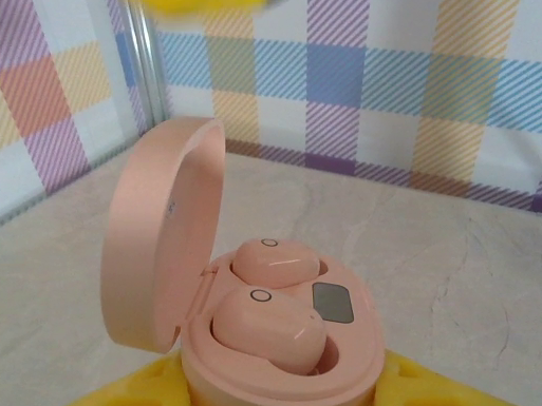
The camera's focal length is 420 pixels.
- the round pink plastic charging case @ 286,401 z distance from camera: 6cm
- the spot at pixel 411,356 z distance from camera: 35cm
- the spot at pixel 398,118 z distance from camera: 61cm
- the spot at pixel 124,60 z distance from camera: 71cm
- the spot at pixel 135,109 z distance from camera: 76cm
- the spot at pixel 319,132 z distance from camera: 68cm
